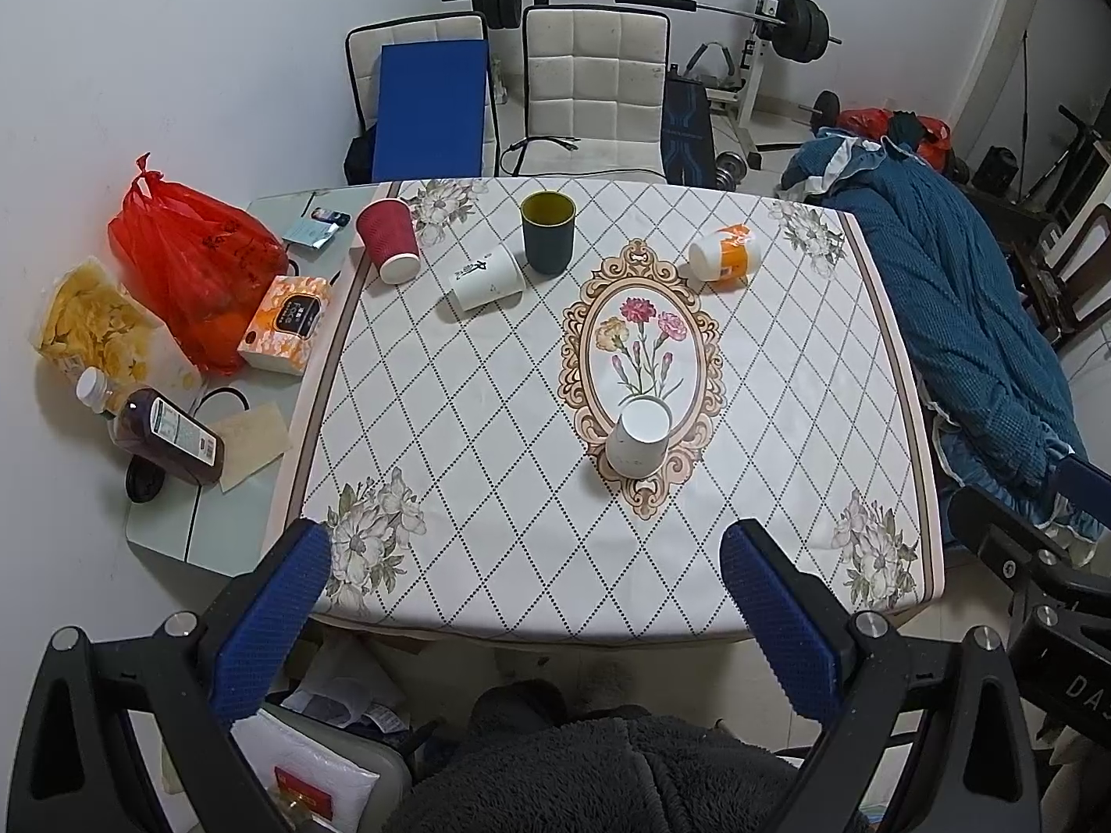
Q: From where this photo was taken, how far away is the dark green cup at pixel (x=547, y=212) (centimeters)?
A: about 62.9 cm
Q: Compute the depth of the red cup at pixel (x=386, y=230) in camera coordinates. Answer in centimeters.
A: about 65.6 cm
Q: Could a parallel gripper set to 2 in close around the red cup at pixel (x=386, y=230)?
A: no
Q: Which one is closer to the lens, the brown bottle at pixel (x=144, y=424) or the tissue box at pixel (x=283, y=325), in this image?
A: the brown bottle
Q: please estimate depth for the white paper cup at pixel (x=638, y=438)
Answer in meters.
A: about 0.472 m
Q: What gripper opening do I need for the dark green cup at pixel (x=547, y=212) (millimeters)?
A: about 67 mm
